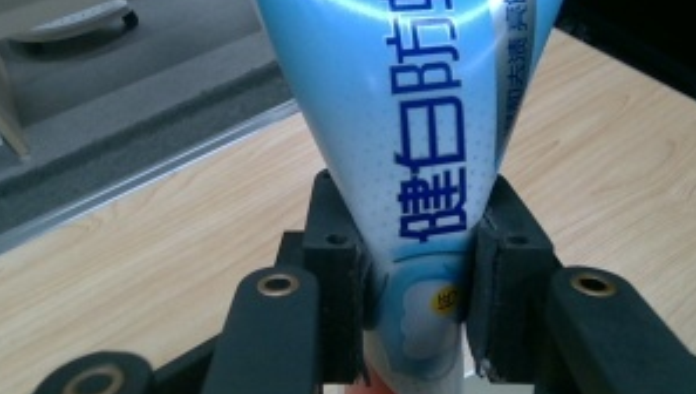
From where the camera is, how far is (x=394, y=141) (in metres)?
0.078

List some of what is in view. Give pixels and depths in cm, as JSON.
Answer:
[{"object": "tube", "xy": [418, 130], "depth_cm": 7.7}]

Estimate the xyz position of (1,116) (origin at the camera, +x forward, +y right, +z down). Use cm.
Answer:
(135.1, -93.1, -21.8)

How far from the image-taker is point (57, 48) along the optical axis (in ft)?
5.831

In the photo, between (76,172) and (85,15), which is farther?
(85,15)

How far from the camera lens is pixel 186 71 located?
1.600 metres

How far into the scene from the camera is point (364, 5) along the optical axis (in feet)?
0.231

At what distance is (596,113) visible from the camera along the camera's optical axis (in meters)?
0.457

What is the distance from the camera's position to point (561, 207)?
39.3 cm

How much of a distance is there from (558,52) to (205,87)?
1220 millimetres

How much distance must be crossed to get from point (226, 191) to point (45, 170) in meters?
1.194

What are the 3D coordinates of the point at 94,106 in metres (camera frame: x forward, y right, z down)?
(1.531, -0.768, -0.275)

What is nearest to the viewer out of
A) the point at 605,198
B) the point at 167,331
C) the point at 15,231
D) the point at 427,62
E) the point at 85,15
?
the point at 427,62

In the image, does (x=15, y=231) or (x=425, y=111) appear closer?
(x=425, y=111)

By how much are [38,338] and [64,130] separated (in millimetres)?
1296

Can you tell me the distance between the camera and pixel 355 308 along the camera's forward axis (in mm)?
82

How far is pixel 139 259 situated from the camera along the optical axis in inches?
15.88

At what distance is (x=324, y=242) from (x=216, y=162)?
1.329ft
